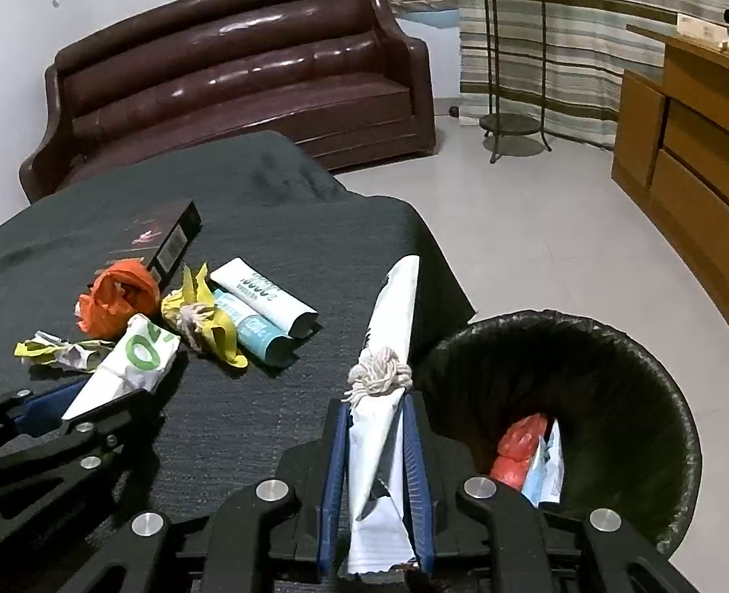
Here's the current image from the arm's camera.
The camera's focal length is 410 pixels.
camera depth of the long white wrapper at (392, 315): 139 millimetres.
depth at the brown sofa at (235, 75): 1708 millimetres.
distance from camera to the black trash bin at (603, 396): 299 millimetres.
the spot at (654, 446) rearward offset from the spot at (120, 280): 34 millimetres.
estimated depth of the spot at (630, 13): 1125 millimetres.
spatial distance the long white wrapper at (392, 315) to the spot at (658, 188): 1406 millimetres.
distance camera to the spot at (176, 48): 1613 millimetres.
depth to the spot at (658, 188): 1084 millimetres.
